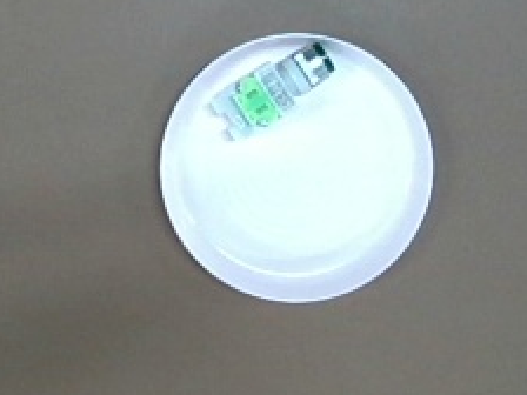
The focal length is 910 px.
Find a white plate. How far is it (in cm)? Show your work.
Position in the image: (302, 210)
Edges: (161, 168), (431, 168)
Span in pixels = 431 − 161 = 270 px
True span ≈ 18.4 cm
Distance from the camera = focal length × true span / span in pixels = 910 × 18.4 / 270 = 62.0 cm
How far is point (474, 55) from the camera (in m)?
0.623
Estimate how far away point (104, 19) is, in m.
0.639
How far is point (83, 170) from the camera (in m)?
0.646
